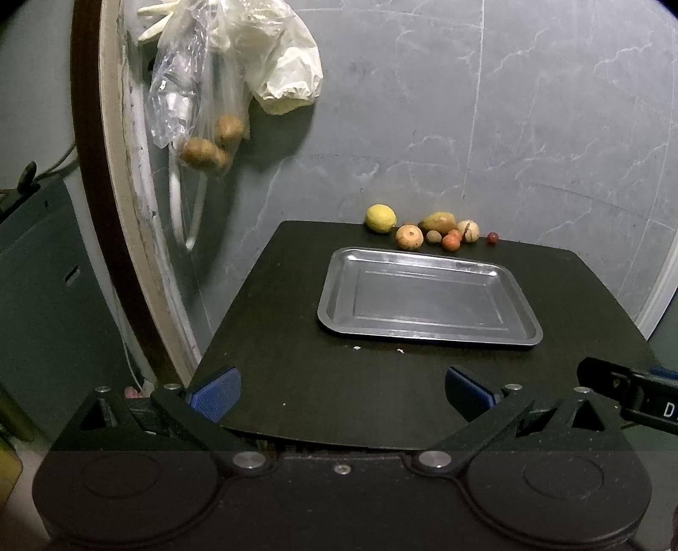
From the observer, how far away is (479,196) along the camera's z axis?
623mm

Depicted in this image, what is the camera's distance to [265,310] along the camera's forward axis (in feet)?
1.370

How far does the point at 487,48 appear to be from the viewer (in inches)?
17.85

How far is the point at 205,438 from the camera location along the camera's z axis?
6.5cm

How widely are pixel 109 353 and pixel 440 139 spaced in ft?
3.741

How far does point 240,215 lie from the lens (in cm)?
67.5

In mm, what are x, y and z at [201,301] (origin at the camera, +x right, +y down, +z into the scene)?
(-389, 33, 807)

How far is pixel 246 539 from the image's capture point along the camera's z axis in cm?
3.7

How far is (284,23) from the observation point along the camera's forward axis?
1.310 ft

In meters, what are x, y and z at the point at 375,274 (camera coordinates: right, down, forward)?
(0.046, -0.024, 0.495)

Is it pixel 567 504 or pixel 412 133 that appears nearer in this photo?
pixel 567 504

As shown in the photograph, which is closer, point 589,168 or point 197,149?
point 197,149

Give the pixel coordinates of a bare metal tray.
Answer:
(428, 334)

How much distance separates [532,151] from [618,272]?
1.580ft

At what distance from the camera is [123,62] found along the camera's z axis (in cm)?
38.5

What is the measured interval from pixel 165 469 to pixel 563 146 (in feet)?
2.645

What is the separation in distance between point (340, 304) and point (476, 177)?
0.416m

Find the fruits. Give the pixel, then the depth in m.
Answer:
(427, 226), 0.619 m

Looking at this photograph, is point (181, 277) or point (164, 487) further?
point (181, 277)
